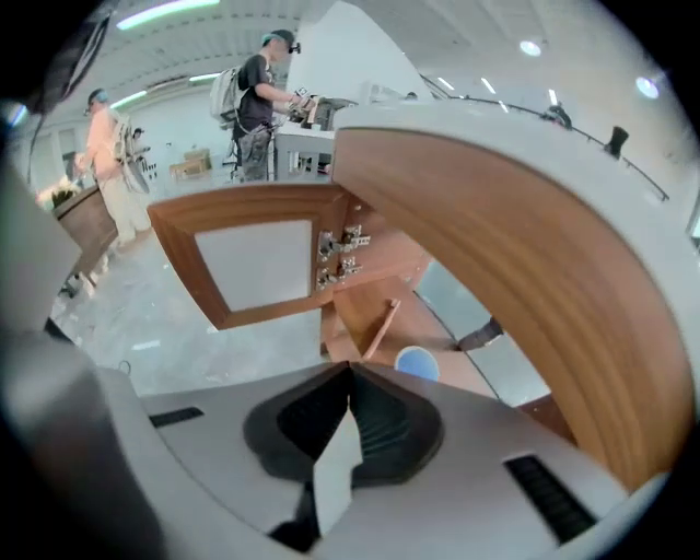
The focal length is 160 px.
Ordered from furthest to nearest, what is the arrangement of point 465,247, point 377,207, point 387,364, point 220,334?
1. point 220,334
2. point 387,364
3. point 377,207
4. point 465,247

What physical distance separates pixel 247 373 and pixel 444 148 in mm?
842

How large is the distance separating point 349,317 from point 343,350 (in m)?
0.287

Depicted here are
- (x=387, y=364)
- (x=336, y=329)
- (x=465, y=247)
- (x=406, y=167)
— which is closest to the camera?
(x=465, y=247)

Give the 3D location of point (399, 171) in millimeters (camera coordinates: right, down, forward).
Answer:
(37, -84, 112)

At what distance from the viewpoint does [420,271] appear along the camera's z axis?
56.8 centimetres

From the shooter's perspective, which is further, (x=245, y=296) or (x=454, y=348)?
(x=454, y=348)

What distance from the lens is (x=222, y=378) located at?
521mm

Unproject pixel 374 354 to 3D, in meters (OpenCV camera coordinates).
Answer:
(0.045, 0.153, 0.317)

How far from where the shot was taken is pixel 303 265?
293 mm

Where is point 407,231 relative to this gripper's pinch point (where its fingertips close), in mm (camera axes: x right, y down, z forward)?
(49, -90, 13)

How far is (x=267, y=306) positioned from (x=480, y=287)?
1.172 feet

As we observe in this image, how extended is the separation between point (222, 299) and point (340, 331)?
0.450 m

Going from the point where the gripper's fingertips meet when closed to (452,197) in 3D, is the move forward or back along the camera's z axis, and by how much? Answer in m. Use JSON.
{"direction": "back", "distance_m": 0.025}

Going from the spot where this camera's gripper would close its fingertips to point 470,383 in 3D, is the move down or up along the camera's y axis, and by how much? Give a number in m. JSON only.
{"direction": "down", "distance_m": 0.176}

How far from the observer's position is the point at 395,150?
4.32 inches

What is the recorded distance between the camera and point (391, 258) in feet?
1.402

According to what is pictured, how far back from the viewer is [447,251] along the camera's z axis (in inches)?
3.62

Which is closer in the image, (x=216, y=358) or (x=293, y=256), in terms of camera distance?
(x=293, y=256)

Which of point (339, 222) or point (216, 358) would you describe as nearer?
point (339, 222)

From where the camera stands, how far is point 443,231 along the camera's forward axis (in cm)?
9.2

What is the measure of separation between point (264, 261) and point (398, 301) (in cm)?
32.1

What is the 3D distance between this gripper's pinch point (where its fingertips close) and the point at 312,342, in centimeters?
69.0

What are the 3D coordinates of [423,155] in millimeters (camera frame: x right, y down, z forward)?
(48, -83, 89)

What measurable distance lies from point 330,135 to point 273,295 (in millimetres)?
952

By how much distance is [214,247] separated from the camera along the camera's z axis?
19.2 cm

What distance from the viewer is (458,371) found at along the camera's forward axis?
0.302m
